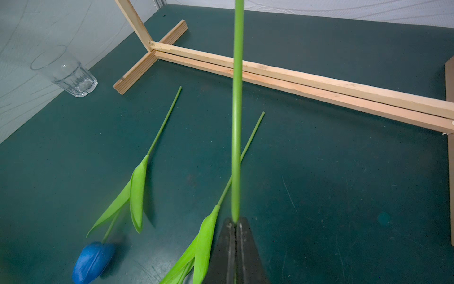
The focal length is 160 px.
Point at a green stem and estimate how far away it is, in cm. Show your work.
Position in the image: (175, 99)
Opposite edges: (148, 154), (181, 87)
Size in pixels = √((181 − 148)² + (154 − 87)²) = 75 px
Physical size ≈ 15.9 cm
Distance = focal length × physical size ÷ size in pixels = 160 × 15.9 ÷ 75 = 33.9 cm
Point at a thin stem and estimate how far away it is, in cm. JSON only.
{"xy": [115, 216], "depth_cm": 24.2}
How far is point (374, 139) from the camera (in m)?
0.235
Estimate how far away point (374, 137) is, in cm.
23.5
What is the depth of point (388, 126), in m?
0.240
